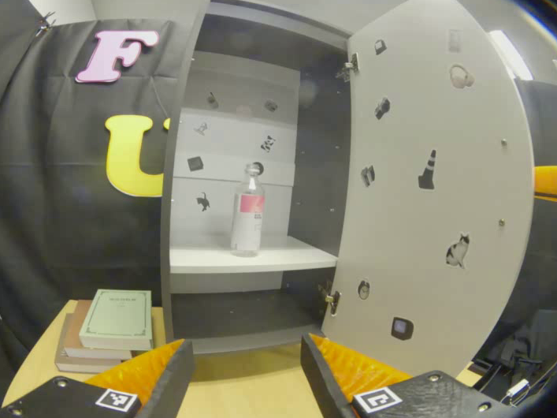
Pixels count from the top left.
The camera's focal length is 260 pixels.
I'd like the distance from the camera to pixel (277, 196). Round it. 76 centimeters from the camera.
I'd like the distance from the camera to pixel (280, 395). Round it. 44 centimeters from the camera.
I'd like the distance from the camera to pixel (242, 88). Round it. 69 centimeters from the camera.
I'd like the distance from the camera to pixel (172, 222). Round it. 65 centimeters from the camera.
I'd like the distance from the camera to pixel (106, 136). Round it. 67 centimeters from the camera.
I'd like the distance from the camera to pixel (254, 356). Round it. 59 centimeters from the camera.
